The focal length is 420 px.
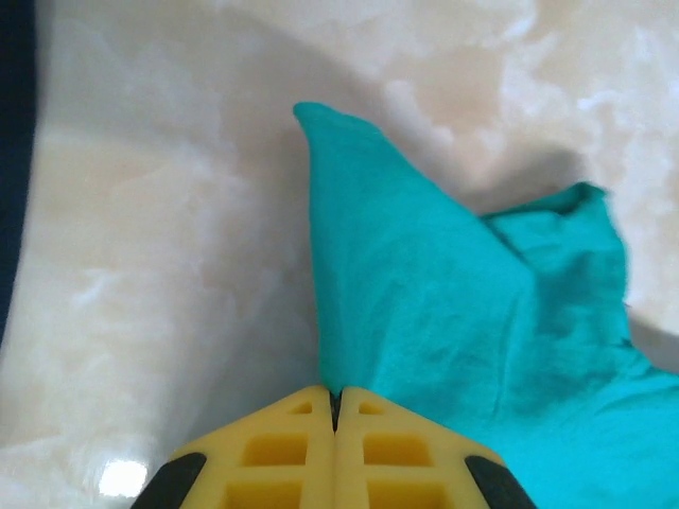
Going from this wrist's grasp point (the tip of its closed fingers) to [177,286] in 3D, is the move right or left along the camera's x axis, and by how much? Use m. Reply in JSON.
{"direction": "left", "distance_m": 0.059}

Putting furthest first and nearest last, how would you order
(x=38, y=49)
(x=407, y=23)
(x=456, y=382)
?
1. (x=456, y=382)
2. (x=407, y=23)
3. (x=38, y=49)

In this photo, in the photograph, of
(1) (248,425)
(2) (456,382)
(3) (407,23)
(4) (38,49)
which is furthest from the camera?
(2) (456,382)

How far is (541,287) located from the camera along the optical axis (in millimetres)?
186

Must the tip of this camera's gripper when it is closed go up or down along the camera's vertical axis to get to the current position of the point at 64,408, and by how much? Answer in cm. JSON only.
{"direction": "down", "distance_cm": 2.3}

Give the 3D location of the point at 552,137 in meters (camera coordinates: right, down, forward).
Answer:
(0.095, -0.052, 0.178)

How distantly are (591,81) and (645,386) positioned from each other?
0.145 m

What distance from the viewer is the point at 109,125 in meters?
0.145

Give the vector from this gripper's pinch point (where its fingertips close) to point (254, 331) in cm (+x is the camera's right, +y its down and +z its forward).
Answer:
(-3.2, -0.5, 7.2)

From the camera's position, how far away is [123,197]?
0.149 m

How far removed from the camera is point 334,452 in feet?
0.214

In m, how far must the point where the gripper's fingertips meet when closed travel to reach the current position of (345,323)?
0.071

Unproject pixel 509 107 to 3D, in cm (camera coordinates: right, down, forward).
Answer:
(7.4, -6.3, 17.2)

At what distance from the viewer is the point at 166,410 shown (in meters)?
0.163

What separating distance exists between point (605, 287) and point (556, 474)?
0.314 ft

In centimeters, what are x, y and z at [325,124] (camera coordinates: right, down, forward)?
(-0.3, -4.9, 15.3)

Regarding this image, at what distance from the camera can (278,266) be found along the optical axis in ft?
0.537

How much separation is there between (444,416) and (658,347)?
118 millimetres

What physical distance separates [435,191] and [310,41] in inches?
2.89

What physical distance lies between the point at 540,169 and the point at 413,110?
6.3 cm

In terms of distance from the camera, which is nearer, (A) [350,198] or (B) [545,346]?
(A) [350,198]

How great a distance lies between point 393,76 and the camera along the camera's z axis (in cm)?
16.2

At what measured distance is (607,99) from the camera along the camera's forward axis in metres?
0.181

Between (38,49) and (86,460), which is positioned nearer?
(38,49)

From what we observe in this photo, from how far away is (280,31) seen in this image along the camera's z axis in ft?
0.497

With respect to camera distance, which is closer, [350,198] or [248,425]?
[248,425]

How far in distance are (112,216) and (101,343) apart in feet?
0.156
